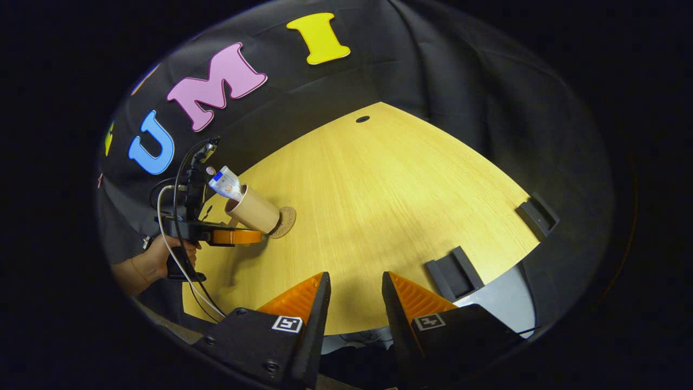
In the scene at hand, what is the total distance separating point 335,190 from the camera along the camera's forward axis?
0.382 m

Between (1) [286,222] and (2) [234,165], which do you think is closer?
(1) [286,222]

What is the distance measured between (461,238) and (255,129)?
760 mm

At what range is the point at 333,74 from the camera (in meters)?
0.490

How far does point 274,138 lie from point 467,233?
75.2 cm

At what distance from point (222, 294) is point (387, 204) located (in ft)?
1.659

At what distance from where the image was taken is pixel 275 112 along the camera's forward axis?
554 millimetres

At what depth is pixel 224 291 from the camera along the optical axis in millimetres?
316

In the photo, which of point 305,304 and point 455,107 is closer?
point 305,304

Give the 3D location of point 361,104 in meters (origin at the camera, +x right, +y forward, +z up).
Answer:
(0.062, 0.644, 0.461)

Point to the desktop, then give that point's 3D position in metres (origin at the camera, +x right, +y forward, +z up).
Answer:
(390,195), at (0.078, 0.313, 0.008)

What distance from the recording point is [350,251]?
0.272 m

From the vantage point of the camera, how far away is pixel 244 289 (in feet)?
0.983

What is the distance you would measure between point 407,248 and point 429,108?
0.685 meters

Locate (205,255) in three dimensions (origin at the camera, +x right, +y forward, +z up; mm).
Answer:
(-541, 460, -242)

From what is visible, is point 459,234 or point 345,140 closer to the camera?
point 459,234

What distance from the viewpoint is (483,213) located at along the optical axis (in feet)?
0.683

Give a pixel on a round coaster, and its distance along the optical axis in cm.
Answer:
[285, 221], 38.1 cm

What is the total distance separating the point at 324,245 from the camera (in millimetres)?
301

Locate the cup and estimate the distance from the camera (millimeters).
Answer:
[253, 214], 313 millimeters

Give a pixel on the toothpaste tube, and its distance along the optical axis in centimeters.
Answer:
(225, 184), 27.2 centimeters
